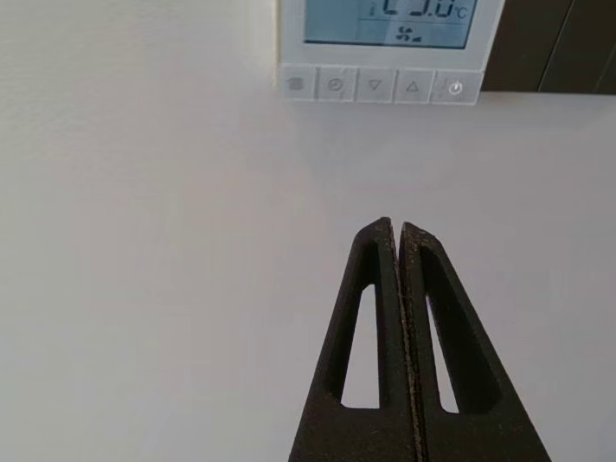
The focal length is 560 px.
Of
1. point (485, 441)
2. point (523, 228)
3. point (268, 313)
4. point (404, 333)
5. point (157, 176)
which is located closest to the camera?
point (485, 441)

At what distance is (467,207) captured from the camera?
0.29m

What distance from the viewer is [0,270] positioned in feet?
0.98

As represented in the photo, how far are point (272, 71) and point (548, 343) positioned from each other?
0.923 feet

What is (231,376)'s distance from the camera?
0.38 metres

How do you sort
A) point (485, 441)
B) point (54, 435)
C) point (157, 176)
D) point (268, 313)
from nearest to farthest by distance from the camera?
point (485, 441)
point (157, 176)
point (268, 313)
point (54, 435)

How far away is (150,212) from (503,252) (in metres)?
0.20

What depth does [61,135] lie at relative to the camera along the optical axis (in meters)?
0.25

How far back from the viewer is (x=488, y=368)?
88 mm

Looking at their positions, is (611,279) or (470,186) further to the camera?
(611,279)

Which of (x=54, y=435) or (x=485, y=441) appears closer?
(x=485, y=441)

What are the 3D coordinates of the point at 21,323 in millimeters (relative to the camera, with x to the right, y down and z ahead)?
(-161, 52, 326)

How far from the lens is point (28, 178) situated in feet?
0.87

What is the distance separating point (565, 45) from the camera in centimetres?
22.3

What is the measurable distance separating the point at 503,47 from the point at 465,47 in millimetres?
18

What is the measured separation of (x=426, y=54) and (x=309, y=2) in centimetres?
4.9

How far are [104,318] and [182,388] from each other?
0.08 m

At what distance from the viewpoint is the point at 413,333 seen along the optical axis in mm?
96

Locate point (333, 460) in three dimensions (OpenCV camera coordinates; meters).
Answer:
(0.004, 0.032, 0.076)

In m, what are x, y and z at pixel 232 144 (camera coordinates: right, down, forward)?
(-0.034, -0.039, 0.262)

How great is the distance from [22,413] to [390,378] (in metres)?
0.37

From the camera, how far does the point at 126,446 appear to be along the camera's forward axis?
0.43 meters
